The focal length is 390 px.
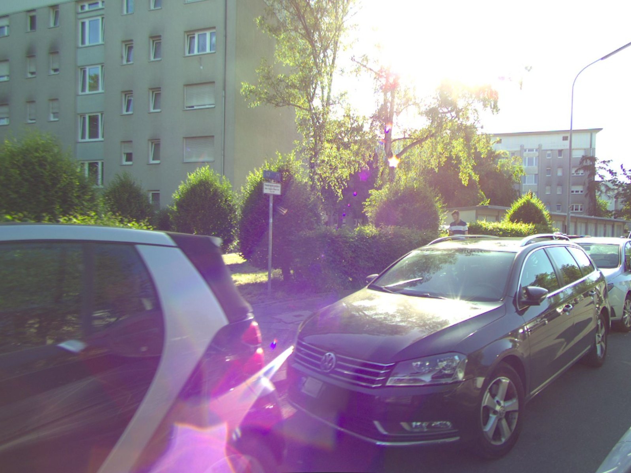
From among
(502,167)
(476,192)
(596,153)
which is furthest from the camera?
(596,153)

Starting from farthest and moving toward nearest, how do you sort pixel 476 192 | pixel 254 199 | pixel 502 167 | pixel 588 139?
pixel 588 139 → pixel 502 167 → pixel 476 192 → pixel 254 199

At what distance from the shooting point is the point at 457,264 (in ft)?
13.0

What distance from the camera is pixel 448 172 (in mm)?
29459

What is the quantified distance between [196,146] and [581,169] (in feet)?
194

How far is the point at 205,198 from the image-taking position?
12917 mm

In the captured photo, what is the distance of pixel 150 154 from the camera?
21687 mm

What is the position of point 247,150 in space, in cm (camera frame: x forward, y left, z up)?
(2097, 361, 443)

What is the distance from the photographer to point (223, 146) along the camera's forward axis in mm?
19828

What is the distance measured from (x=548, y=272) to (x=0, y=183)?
7.18 meters

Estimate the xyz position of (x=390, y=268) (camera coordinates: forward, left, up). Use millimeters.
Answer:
(4243, -820, -337)

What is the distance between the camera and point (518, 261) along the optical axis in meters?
3.47

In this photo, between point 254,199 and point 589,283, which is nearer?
point 589,283

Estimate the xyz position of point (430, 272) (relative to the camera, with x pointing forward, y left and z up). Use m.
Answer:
(4.82, -1.43, -0.44)

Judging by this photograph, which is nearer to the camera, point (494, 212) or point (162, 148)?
point (162, 148)

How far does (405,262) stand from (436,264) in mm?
667

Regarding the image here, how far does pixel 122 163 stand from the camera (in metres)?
22.0

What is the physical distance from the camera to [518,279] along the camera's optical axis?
3.95 m

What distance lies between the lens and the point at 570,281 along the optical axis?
13.0 ft

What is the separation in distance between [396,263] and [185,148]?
18899 millimetres

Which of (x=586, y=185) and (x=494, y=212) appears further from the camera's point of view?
(x=586, y=185)

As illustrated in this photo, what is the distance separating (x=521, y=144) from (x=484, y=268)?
63.5 m

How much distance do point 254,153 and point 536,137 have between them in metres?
53.9
